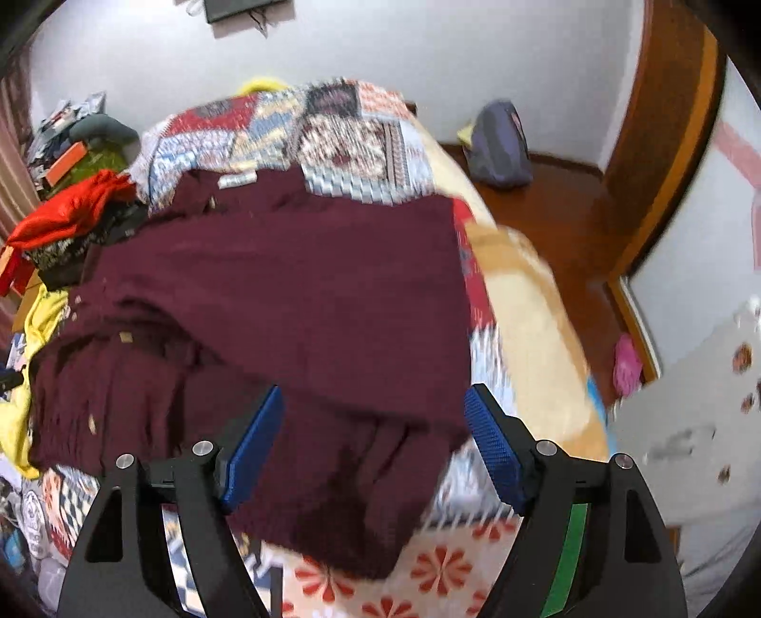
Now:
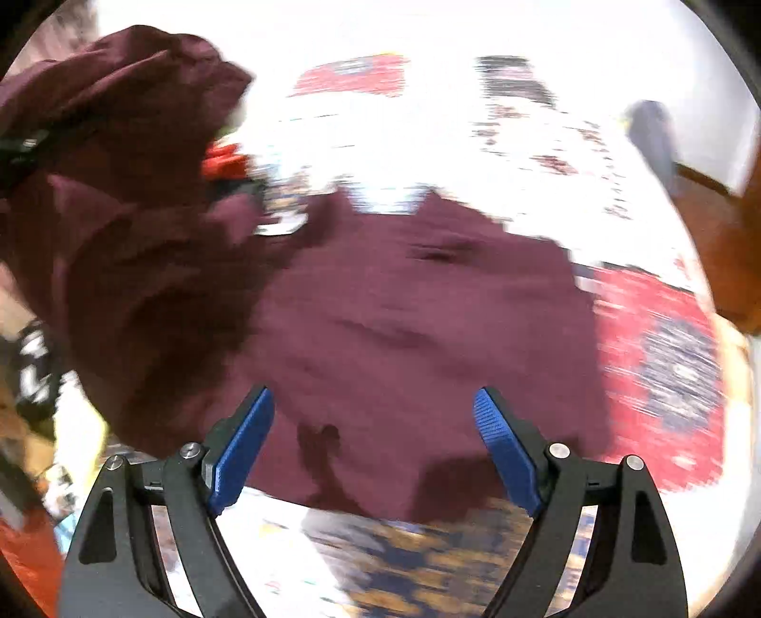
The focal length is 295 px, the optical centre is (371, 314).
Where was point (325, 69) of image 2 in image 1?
[197, 111]
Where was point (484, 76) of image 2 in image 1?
[313, 104]
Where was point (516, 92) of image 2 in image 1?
[328, 113]
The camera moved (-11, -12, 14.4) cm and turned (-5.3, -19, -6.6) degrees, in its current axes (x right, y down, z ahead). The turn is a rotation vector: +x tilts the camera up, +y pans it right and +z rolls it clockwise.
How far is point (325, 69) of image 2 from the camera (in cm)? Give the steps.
Same point in image 1: (197, 111)
Lens distortion: too large to triangulate
Depth by eye ≈ 47.3 cm
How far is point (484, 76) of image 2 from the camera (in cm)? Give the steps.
Same point in image 1: (313, 104)
Lens distortion: too large to triangulate
Depth by eye ≈ 39.7 cm
